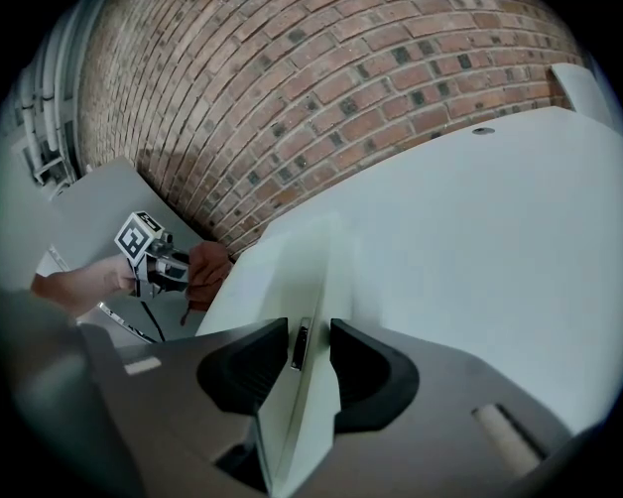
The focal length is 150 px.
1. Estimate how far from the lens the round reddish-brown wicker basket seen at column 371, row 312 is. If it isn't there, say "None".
None
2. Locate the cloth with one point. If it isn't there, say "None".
column 208, row 269
